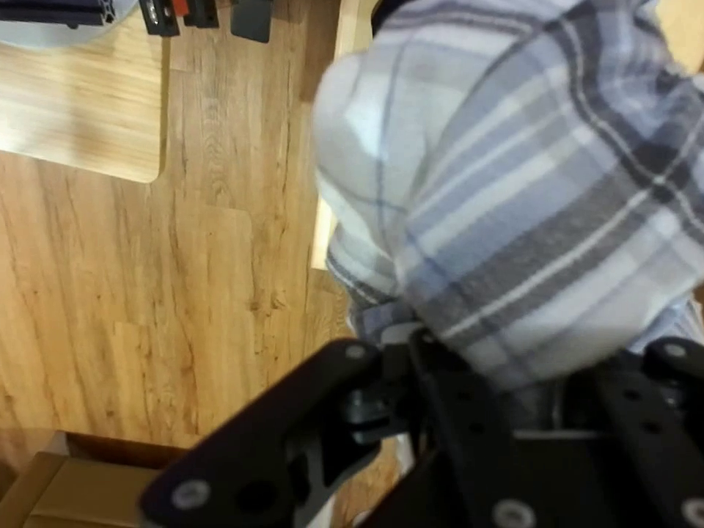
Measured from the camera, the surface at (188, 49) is 47.6 in away.
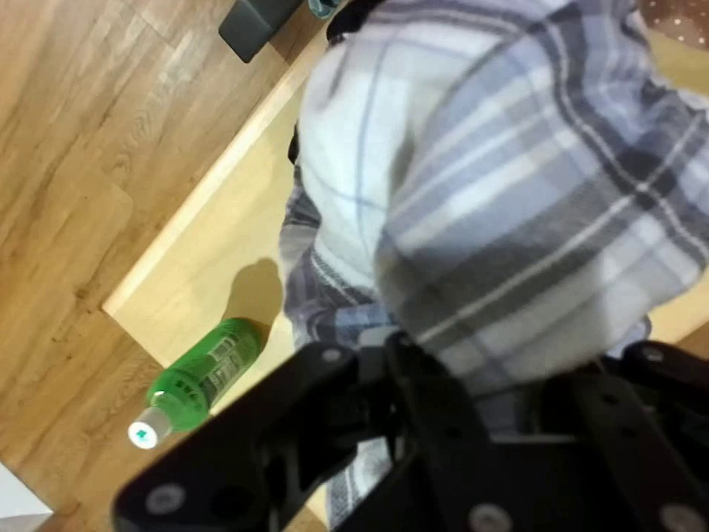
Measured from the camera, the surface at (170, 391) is 21.3 in away.
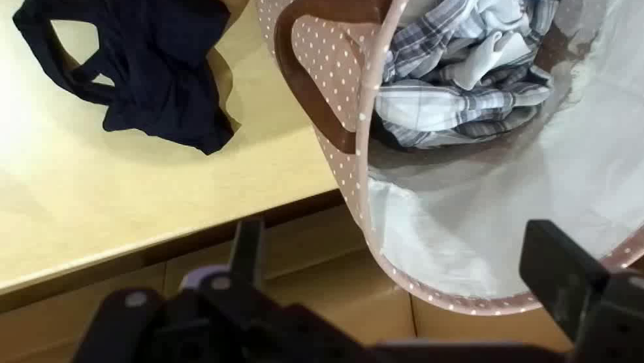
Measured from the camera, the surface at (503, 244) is 20.4 in away.
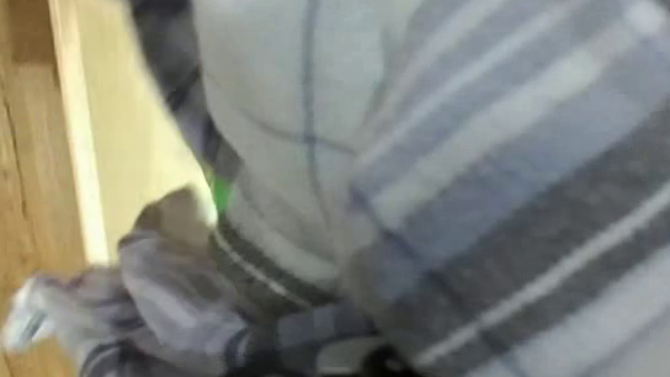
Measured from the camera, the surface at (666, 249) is 4.4 in away.
